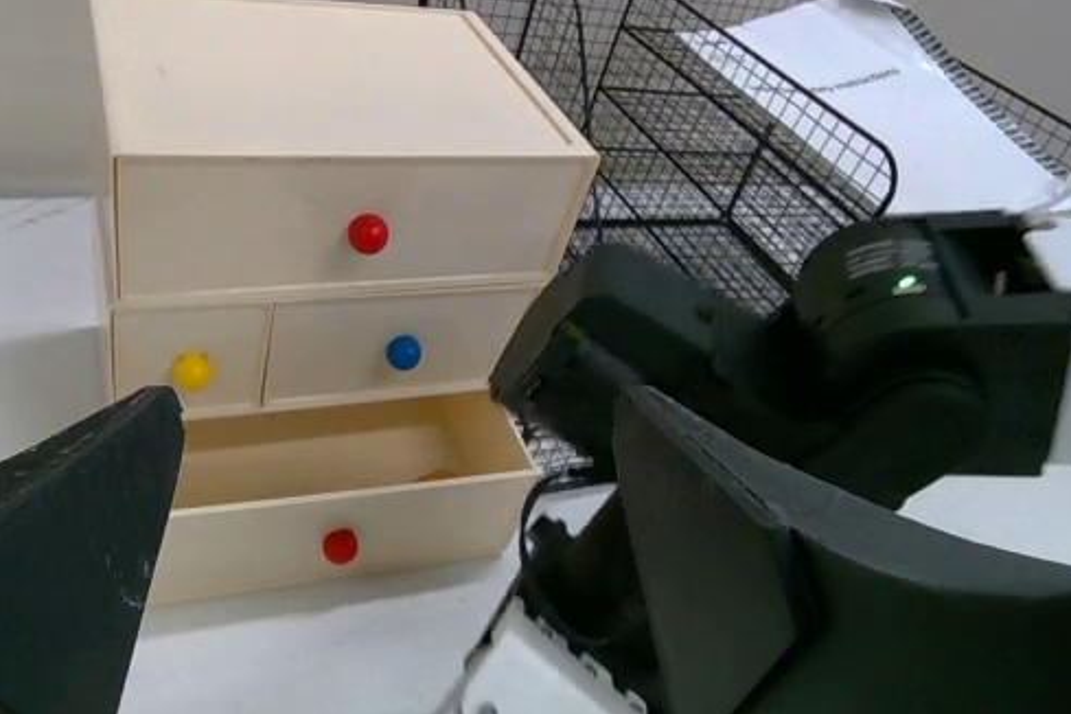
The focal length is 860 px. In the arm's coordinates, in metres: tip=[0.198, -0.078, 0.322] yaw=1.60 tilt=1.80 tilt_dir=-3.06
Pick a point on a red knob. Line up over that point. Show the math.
Red knob: at (366, 233)
Going straight down, the gripper lands: below the image
Error right in the image ≈ 0.003 m
Error up in the image ≈ 0.226 m
Image right, in the arm's axes = (cos(yaw), sin(yaw)) = (cos(1.60), sin(1.60)) = (-0.029, 1.000)
Image up, in the arm's axes = (-sin(yaw), cos(yaw)) = (-1.000, -0.029)
Move = error right * image right + error up * image up = 0.003 * (-0.029, 1.000) + 0.226 * (-1.000, -0.029) = (-0.226, -0.004) m
Goal = tip + move = (0.198, -0.078) + (-0.226, -0.004) = (-0.028, -0.082) m
Distance to move = sqrt((-0.226)^2 + (-0.004)^2) = 0.226 m
Lined up before moving (within 0.02 m)? 0.226 >= 0.02, so no
